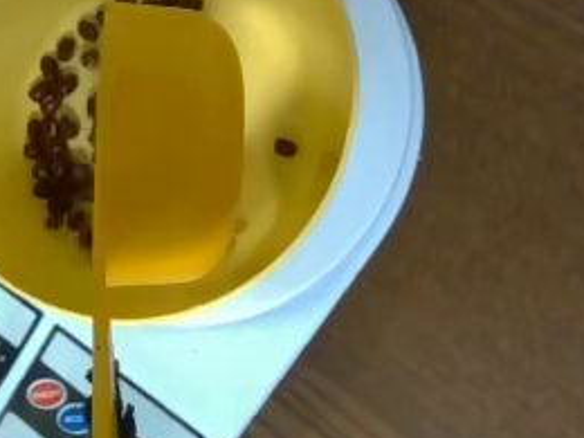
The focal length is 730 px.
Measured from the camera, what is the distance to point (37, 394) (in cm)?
24.9

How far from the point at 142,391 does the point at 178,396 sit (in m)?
0.01

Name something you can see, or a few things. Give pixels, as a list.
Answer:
- yellow scoop (167,144)

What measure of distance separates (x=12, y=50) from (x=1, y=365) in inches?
4.51

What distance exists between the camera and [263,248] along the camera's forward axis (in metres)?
0.20

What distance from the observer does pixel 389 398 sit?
10.40 inches

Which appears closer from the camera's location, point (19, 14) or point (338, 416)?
point (19, 14)

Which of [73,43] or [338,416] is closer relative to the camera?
[73,43]

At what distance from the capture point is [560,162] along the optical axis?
268 mm

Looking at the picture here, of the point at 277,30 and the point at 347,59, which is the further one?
the point at 277,30

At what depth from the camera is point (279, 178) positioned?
0.708ft

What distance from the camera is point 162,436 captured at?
24.5 cm

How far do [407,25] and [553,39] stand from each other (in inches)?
2.13

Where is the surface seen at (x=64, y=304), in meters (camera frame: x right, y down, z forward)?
(-0.060, 0.023, 0.186)

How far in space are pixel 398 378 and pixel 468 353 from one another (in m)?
0.02

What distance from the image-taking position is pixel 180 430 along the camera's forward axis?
9.61 inches

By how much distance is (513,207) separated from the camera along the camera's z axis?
0.27m

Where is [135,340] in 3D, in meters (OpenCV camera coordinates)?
(-0.053, 0.042, 0.244)
